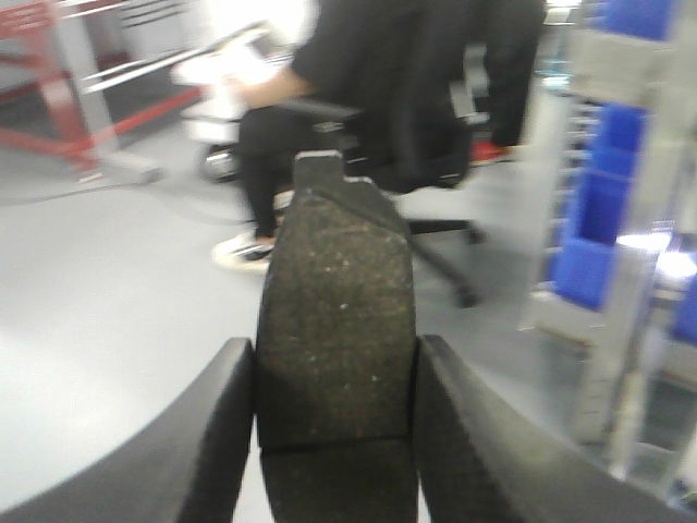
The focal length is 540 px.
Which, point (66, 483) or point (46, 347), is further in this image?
point (46, 347)

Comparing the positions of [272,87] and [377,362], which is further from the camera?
[272,87]

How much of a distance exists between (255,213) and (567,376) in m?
1.02

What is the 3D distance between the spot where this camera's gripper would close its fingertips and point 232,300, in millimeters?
1660

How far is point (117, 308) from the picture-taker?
1742 mm

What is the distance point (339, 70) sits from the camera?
4.406 feet

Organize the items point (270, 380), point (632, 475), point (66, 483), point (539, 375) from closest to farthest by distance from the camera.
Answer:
point (66, 483), point (270, 380), point (632, 475), point (539, 375)

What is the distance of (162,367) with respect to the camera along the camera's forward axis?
1.52 meters

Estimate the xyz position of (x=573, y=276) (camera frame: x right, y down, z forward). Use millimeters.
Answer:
(502, 78, 1141)

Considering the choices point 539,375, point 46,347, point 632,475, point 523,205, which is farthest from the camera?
point 523,205

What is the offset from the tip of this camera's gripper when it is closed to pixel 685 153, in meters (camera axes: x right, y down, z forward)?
(0.473, -0.147, 0.610)

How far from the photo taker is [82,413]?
4.619ft

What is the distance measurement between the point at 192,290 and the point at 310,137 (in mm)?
697

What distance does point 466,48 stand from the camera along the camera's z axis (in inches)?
52.99

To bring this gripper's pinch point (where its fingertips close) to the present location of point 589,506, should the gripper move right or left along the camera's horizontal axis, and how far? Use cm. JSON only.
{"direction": "right", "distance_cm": 3.0}

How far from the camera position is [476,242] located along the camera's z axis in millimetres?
1930

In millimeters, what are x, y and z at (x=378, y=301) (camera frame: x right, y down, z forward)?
(9, 13, 112)

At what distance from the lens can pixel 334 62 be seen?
133.7 cm

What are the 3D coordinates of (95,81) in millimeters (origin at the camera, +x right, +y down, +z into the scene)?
(-1102, -725, 2476)

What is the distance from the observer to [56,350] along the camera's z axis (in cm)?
160.6

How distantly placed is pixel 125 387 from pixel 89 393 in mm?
94

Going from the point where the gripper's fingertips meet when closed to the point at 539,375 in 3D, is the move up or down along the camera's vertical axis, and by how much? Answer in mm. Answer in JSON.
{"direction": "down", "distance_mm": 331}

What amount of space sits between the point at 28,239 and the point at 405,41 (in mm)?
1688

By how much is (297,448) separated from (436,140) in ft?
4.60

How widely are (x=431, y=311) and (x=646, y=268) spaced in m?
0.85

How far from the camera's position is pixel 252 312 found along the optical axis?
167.7cm

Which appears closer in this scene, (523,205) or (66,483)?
(66,483)
